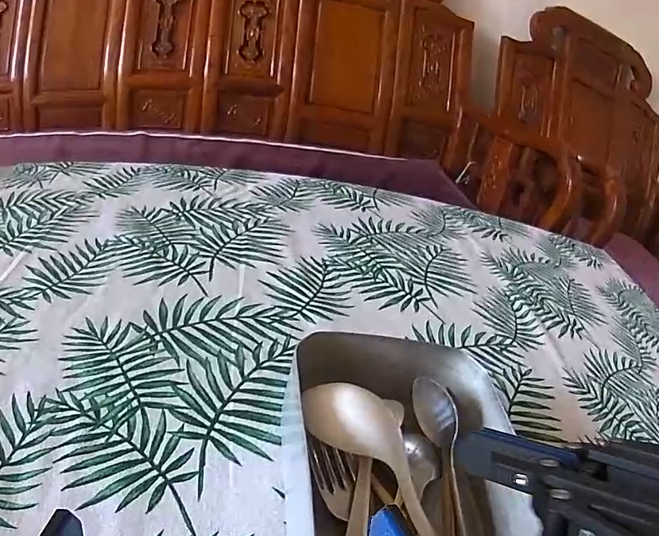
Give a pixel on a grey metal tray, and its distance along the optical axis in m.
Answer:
(313, 358), 0.274 m

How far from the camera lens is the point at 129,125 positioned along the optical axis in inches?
46.53

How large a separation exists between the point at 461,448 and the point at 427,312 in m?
0.24

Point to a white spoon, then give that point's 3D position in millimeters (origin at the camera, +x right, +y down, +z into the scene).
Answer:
(345, 405), at (9, 68, 239)

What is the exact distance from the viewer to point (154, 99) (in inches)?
46.26

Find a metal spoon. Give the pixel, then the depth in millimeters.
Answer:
(438, 409), 283 millimeters

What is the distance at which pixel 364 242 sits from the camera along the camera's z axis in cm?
53.6

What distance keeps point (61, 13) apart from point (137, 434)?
50.35 inches

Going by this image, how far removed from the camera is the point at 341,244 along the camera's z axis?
516mm

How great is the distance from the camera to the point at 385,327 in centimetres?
40.0

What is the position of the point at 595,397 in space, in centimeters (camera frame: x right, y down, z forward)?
(25.2, 10.0, 39.7)

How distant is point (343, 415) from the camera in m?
0.23

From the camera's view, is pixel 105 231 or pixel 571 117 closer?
pixel 105 231

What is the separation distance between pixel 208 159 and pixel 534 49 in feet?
3.43

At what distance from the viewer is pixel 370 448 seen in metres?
0.23

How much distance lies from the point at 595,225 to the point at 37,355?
98.5 centimetres

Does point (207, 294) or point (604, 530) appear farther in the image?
point (207, 294)

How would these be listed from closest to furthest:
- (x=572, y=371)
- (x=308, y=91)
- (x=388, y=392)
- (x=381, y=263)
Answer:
(x=388, y=392)
(x=572, y=371)
(x=381, y=263)
(x=308, y=91)

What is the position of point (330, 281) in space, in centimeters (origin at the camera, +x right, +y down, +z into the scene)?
(0.1, 1.2, 44.3)

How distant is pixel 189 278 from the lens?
15.69 inches

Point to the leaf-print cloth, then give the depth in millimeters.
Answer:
[102, 358], 290 millimeters
